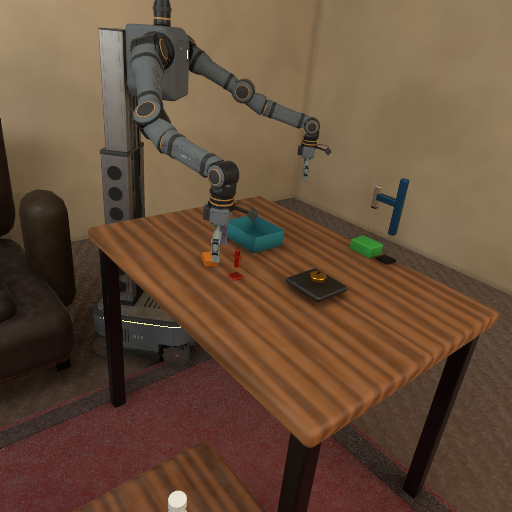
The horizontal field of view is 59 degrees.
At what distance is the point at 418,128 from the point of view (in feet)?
10.565

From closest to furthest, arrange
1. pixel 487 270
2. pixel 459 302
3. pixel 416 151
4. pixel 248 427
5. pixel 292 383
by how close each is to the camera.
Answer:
pixel 292 383 < pixel 459 302 < pixel 248 427 < pixel 487 270 < pixel 416 151

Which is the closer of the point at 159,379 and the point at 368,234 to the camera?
the point at 159,379

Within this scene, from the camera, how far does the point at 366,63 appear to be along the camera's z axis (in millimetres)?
3429

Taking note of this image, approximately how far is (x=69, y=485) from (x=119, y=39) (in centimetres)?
152.1

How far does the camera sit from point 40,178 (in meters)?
2.822

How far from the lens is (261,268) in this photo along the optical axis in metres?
1.345

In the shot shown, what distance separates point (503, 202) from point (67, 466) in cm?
279.5

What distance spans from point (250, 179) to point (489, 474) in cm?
282.8

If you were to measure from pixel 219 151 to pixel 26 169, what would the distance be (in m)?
1.424

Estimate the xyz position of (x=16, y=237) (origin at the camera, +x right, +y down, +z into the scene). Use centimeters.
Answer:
(-151.5, -11.7, 287.2)

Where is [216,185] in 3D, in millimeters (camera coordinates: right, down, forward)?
(-102, -181, 1167)

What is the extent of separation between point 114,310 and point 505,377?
186.7 cm

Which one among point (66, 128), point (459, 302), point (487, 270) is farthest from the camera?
point (487, 270)

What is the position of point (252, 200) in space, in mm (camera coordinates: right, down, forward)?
(-14, -229, 1872)

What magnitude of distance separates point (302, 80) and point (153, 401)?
9.839 ft

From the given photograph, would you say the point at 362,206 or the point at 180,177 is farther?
the point at 362,206

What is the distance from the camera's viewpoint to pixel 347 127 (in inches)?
145.56

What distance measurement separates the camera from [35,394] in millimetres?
1858

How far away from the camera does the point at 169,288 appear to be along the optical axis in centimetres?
119.9

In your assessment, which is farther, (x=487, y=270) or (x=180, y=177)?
(x=180, y=177)

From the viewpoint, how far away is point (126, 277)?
78.65 inches

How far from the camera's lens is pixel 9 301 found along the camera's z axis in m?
1.619
